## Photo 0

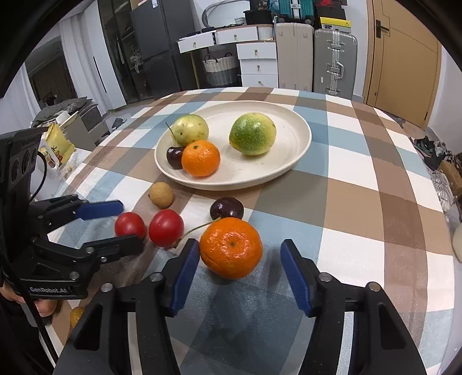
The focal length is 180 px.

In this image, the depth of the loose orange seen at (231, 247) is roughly 124 mm.
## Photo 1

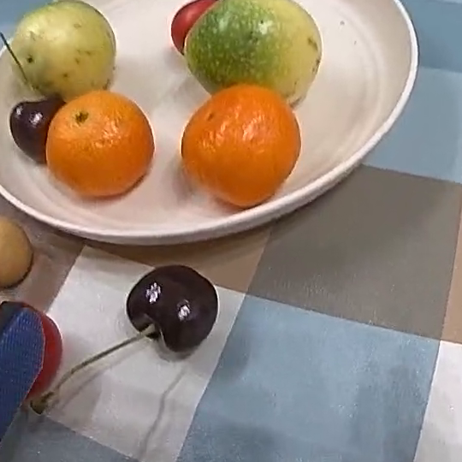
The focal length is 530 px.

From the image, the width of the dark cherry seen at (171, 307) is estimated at 32 mm.
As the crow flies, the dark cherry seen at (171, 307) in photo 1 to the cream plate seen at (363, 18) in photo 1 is 195 mm.
